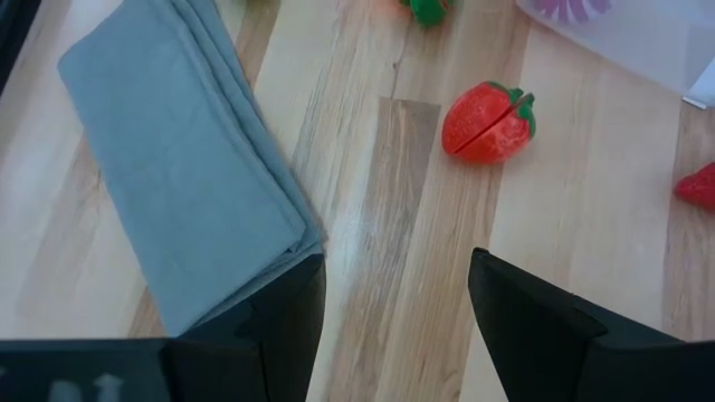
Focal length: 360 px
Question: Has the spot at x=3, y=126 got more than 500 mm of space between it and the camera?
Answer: no

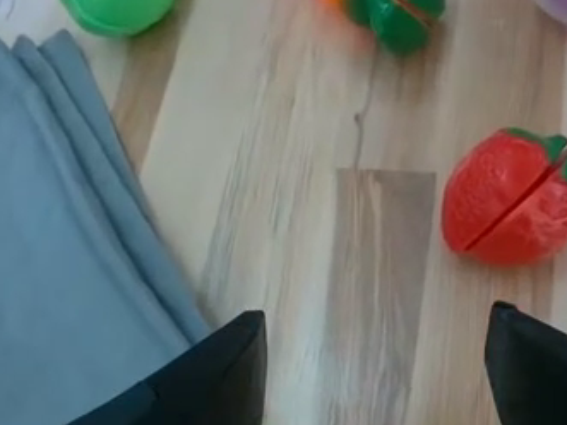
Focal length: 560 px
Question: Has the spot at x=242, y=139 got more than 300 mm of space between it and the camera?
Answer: no

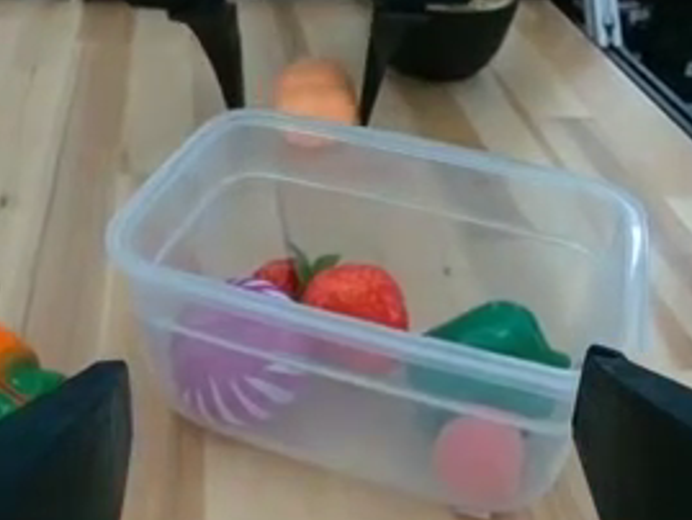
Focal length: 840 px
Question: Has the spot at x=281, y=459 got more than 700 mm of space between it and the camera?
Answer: no

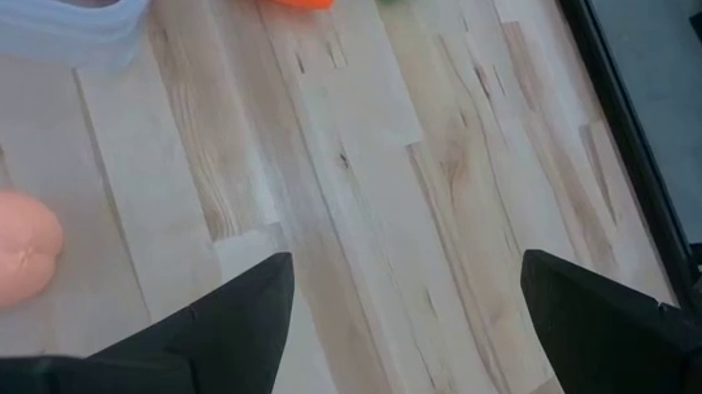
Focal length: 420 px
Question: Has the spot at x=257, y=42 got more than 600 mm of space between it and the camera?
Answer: no

